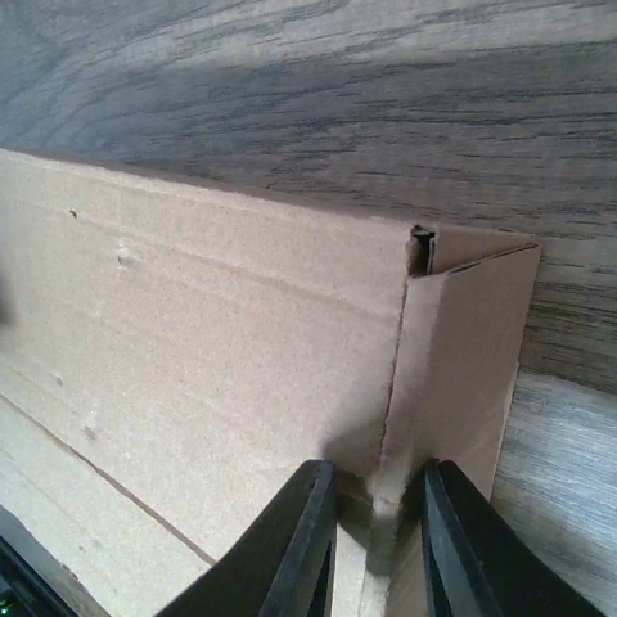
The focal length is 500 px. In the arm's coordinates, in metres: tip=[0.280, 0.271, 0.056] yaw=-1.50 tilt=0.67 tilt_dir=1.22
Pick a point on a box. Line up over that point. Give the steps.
Box: at (202, 337)
Where the gripper would land: (378, 489)
Error right in the picture ≈ -0.040 m
Error up in the picture ≈ 0.025 m
Picture right, in the arm's axes = (cos(yaw), sin(yaw)) = (cos(-1.50), sin(-1.50)) = (0.071, -0.997)
Picture up, in the arm's axes = (-sin(yaw), cos(yaw)) = (0.997, 0.071)
Move = error right × picture right + error up × picture up = -0.040 × (0.071, -0.997) + 0.025 × (0.997, 0.071) = (0.022, 0.042) m
Goal = tip + move = (0.280, 0.271) + (0.022, 0.042) = (0.302, 0.313) m
Distance to move = √(0.022² + 0.042²) = 0.047 m
Already lined up (within 0.02 m)? 0.047 ≥ 0.02, so no
